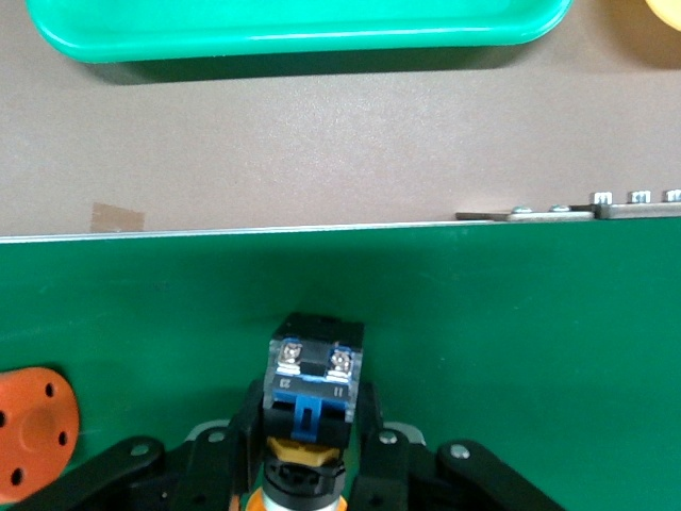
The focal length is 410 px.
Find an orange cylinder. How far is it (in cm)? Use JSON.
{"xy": [33, 430], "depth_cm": 14.2}
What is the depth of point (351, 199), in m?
0.221
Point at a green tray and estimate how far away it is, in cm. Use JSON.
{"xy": [297, 27], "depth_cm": 19.8}
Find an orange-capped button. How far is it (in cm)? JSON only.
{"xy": [310, 398], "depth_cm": 12.3}
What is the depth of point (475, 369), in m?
0.159
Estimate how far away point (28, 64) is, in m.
0.216
